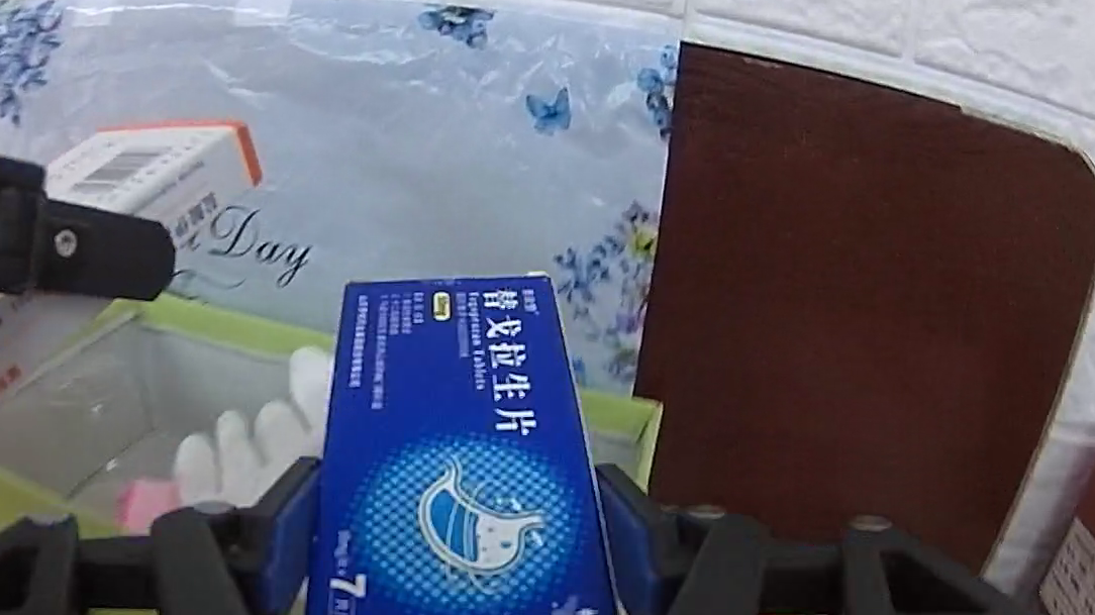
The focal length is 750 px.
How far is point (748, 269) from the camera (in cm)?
29.2
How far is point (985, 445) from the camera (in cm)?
27.7
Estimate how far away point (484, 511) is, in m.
0.12
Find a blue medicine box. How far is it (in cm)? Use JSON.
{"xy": [461, 557], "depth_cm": 11.5}
